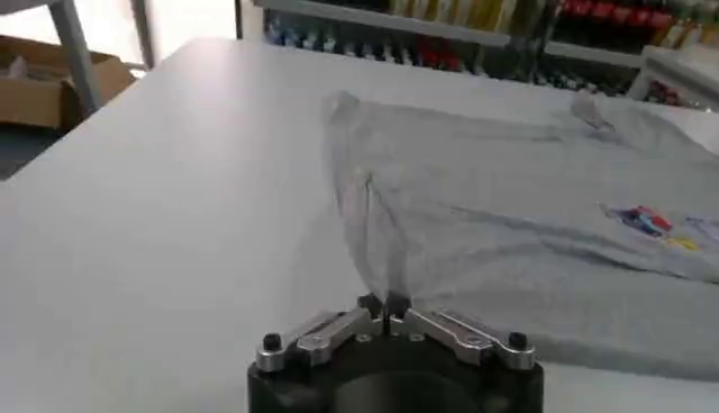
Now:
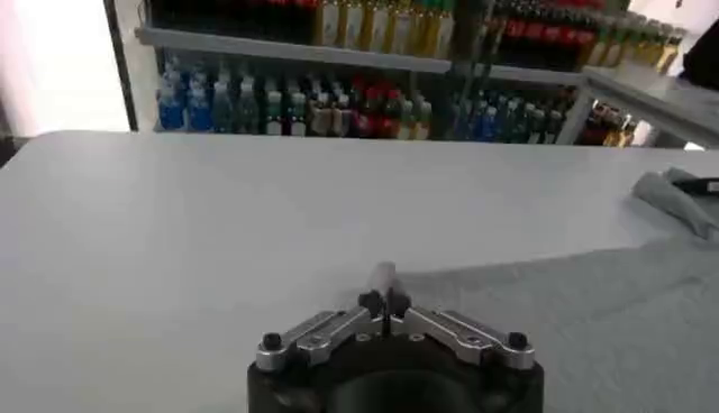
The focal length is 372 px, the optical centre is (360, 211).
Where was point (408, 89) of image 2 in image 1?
[472, 63]
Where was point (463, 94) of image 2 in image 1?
[518, 67]
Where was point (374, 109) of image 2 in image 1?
hidden
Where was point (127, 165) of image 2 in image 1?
[238, 53]
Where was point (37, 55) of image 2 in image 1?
[180, 17]
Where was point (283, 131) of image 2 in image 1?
hidden
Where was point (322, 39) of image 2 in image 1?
[395, 8]
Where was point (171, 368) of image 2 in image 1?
[247, 115]
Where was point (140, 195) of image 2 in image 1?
[243, 65]
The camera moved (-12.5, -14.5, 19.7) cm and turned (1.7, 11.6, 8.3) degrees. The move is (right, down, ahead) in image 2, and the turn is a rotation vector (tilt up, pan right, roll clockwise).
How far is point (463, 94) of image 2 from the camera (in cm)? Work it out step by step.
In image 1: (518, 67)
Lens distortion: small
Without the rotation = (518, 67) rotated by (-1.7, -11.6, -8.3) degrees = (414, 73)
Shift in x = 414 - 463 = -49 px
Pixels from centre = 414 - 360 = 54 px
Depth = (focal length * move right - pixels from centre * move ahead) / shift = (372 * (-12.5) - 54 * 19.7) / (-49) = (-4650 - 1063.8) / (-49) = -5713.8 / (-49) = 116.6 cm
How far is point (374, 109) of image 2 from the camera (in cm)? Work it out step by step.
In image 1: hidden, so can't triangulate
Depth ~ 121.3 cm
